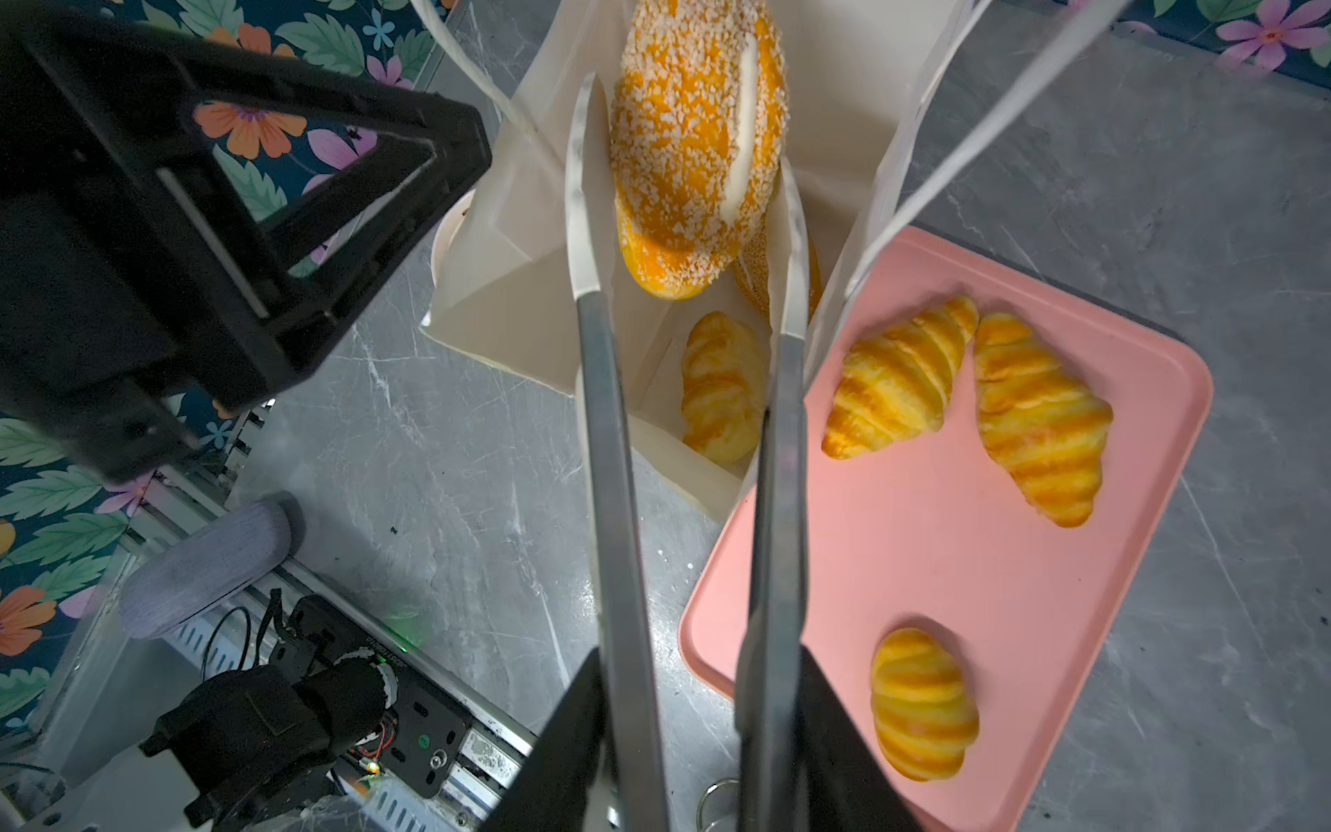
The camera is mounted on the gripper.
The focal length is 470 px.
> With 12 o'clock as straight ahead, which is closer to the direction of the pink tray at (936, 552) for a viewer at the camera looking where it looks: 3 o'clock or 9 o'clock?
3 o'clock
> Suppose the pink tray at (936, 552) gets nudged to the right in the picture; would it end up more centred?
no
